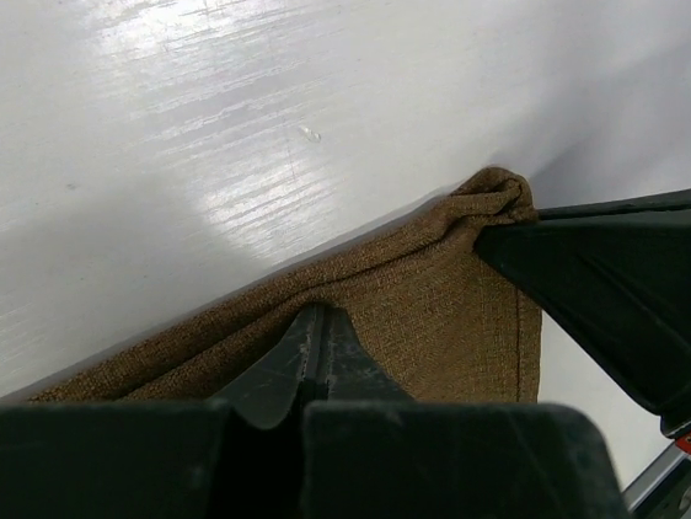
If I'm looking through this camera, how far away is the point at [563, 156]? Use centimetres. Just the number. 19.5
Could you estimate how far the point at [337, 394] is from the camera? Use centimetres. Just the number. 8.0
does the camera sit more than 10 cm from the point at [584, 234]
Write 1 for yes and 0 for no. 1
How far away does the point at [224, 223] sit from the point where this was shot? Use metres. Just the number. 0.127
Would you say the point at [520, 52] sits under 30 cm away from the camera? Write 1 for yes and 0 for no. 1
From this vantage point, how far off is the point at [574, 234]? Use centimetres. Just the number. 15.6
